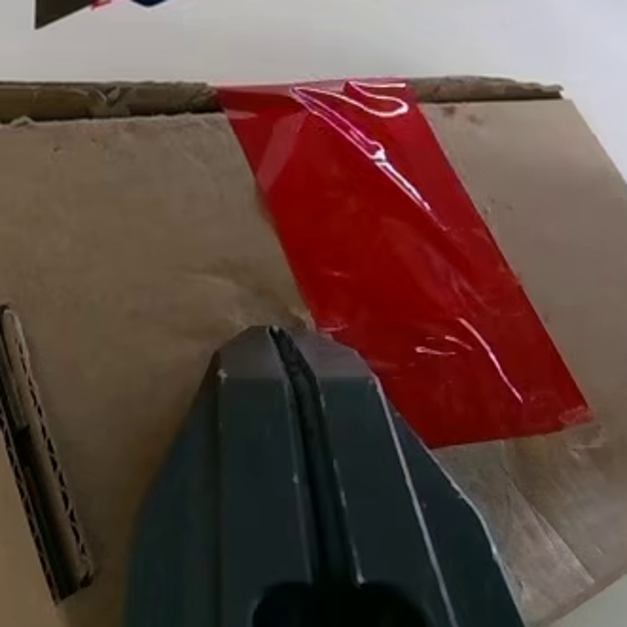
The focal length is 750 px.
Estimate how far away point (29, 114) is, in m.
0.107
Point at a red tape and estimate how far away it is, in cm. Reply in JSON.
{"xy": [402, 271], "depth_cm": 12.2}
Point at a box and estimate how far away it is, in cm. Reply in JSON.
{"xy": [86, 243], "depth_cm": 10.1}
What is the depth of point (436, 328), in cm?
11.9
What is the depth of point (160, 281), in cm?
10.2
